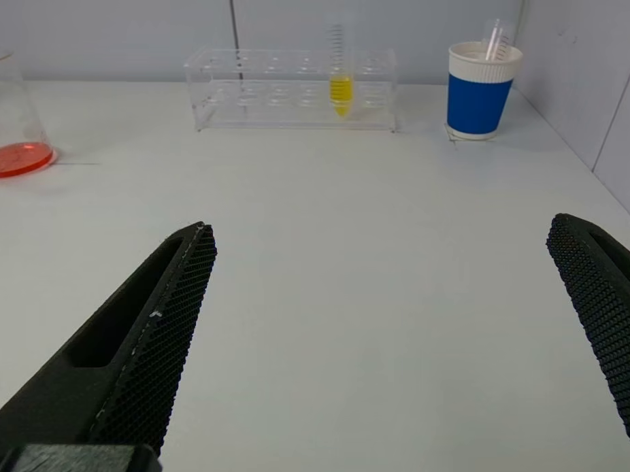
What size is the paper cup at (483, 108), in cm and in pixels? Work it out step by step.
Real span ≈ 8.6 cm
Edge pixels: (483, 139), (485, 59)
Span in the image = √((485 − 483)² + (139 − 59)²) = 80 px
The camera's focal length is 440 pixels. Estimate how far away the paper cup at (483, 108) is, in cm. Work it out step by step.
Depth = focal length × real span / span in the image = 440 × 8.6 / 80 = 47.3 cm
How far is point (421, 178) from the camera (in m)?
0.432
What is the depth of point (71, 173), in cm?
43.3
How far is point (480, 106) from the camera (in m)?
0.475
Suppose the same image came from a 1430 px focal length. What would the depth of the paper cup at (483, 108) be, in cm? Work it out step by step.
Depth = focal length × real span / span in the image = 1430 × 8.6 / 80 = 153.7 cm
